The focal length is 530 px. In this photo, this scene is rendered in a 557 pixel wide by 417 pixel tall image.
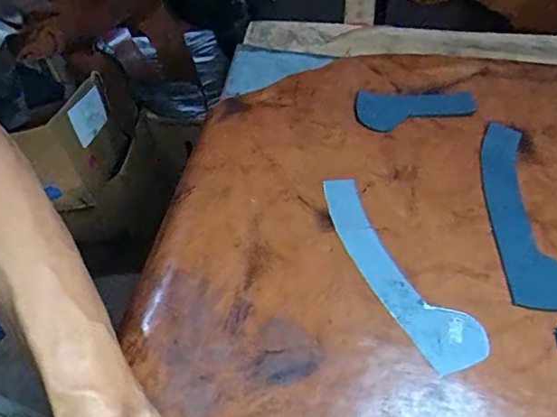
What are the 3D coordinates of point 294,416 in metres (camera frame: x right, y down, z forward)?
(0.011, 0.141, 0.356)

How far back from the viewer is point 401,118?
21.60 inches

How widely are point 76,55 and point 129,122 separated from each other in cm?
25.4

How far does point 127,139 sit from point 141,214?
22.0 centimetres

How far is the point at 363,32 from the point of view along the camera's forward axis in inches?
25.79

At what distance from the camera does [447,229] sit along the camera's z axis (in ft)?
1.519

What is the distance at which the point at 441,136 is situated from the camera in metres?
0.533

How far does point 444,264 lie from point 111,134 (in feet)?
4.118

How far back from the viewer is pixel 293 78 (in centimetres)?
57.8

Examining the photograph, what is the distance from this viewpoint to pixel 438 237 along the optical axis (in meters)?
0.456

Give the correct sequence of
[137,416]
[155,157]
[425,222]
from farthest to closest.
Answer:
[155,157]
[425,222]
[137,416]

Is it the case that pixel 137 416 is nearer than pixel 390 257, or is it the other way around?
pixel 137 416

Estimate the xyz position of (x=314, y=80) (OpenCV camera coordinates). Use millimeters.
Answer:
(39, -139, 573)

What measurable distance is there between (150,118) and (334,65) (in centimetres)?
101.9

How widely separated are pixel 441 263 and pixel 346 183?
11.4cm

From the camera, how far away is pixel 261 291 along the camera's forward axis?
0.421 metres

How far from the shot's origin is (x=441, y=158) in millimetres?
514

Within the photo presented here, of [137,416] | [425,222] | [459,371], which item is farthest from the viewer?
[425,222]

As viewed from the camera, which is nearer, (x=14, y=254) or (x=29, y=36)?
(x=14, y=254)

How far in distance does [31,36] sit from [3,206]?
1.427m

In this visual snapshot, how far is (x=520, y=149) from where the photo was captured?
517mm

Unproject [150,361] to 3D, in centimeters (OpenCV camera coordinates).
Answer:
(-9.0, 10.8, 37.0)

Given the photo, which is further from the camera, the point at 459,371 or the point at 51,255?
the point at 459,371
